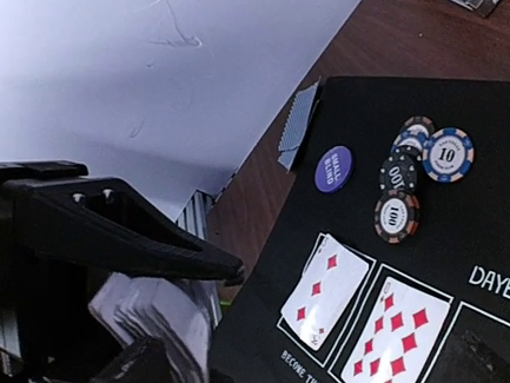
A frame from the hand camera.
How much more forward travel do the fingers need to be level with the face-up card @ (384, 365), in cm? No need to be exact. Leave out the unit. 9
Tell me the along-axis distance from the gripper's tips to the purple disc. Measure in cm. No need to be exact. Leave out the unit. 27
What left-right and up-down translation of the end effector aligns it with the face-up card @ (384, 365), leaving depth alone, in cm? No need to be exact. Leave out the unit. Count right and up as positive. 6, -14
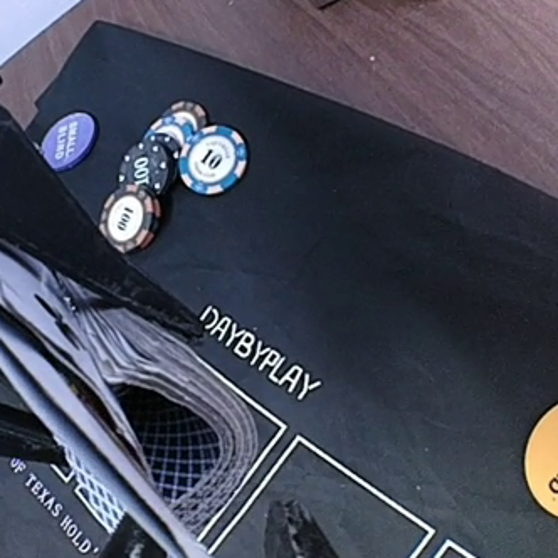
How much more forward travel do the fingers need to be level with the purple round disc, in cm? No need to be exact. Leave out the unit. 31
